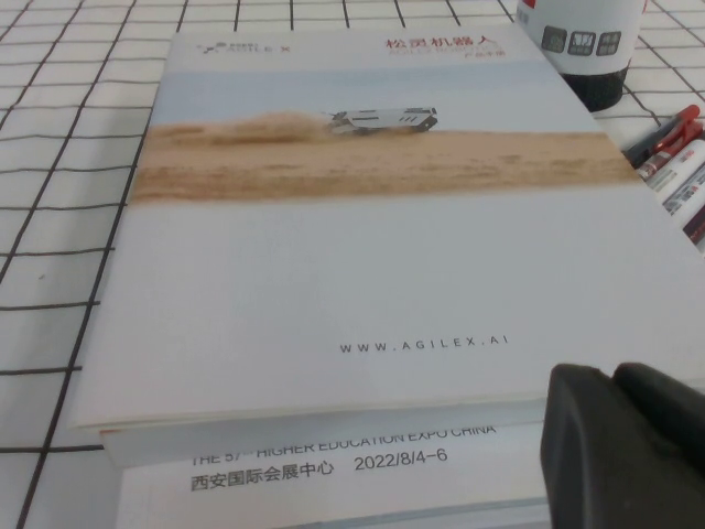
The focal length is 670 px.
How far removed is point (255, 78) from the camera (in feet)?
1.181

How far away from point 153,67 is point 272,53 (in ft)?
0.586

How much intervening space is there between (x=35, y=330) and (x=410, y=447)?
193 mm

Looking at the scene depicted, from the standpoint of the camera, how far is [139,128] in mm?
452

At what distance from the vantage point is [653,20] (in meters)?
0.591

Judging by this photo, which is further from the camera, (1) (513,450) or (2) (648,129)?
(2) (648,129)

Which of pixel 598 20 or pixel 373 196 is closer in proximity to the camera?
pixel 373 196

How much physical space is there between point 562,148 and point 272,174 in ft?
0.431

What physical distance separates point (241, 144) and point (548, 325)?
0.162m

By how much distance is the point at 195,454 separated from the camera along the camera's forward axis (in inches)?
8.11

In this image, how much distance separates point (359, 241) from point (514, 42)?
0.213 meters

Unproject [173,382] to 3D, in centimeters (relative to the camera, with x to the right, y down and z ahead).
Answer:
(-5.2, 3.3, 20.1)

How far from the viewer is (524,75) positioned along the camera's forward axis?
36.3cm

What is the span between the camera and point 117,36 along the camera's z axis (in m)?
0.574

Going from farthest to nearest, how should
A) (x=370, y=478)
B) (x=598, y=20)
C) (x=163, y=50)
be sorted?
(x=163, y=50)
(x=598, y=20)
(x=370, y=478)

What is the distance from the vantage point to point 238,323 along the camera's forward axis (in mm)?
219

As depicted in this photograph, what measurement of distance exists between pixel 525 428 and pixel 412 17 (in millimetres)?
479

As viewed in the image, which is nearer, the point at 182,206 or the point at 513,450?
the point at 513,450

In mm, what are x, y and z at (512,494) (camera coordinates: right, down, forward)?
(50, 65, 199)

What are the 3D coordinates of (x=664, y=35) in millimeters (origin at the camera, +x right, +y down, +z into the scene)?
(268, -200, 565)

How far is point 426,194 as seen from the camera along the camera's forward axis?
10.88 inches

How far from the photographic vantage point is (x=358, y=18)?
602 mm

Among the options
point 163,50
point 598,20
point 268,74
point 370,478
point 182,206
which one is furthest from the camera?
point 163,50
